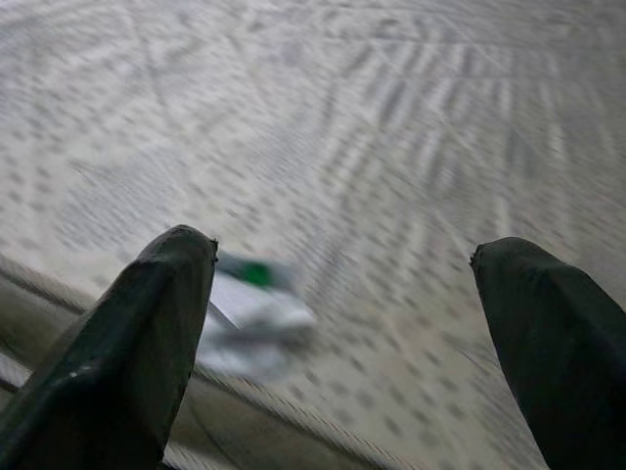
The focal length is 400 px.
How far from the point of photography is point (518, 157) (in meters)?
0.442

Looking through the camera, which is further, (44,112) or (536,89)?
(536,89)

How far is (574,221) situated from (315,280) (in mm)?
282

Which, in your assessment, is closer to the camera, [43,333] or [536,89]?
[43,333]

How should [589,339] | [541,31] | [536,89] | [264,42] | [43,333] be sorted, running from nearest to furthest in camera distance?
1. [589,339]
2. [43,333]
3. [264,42]
4. [536,89]
5. [541,31]

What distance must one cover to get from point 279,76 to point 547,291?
418 millimetres

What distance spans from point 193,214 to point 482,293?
0.774ft

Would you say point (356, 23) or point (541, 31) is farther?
point (541, 31)

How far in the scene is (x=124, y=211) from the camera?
28.7 cm

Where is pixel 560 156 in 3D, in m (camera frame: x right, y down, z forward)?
(0.293, -0.089, 0.464)

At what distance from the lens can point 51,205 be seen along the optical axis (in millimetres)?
279

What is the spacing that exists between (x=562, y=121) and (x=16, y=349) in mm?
622

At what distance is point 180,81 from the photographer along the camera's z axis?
15.76 inches

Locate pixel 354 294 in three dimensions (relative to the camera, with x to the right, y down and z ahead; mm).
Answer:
(31, 43, 281)

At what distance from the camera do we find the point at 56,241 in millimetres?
262

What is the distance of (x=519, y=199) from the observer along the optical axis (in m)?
0.394

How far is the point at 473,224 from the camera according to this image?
354mm

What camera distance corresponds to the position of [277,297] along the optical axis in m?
0.245

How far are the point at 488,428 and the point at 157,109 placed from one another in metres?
0.361

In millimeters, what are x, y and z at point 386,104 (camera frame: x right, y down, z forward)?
(86, -144, 450)

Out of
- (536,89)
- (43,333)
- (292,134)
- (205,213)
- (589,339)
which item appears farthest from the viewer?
(536,89)

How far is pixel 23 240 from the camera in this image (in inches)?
10.18

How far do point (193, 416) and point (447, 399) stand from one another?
0.504ft
